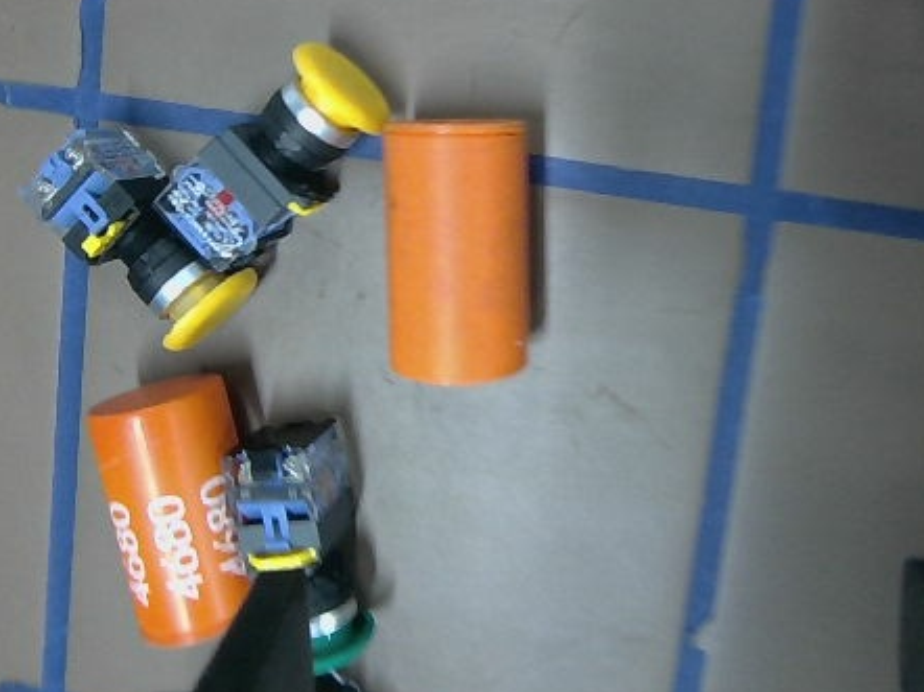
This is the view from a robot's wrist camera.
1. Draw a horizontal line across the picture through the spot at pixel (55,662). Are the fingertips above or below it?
above
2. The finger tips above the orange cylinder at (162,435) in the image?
no
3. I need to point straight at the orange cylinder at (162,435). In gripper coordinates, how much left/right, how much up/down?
13.3 cm left, then 2.6 cm down
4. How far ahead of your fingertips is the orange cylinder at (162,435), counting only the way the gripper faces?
15.9 cm
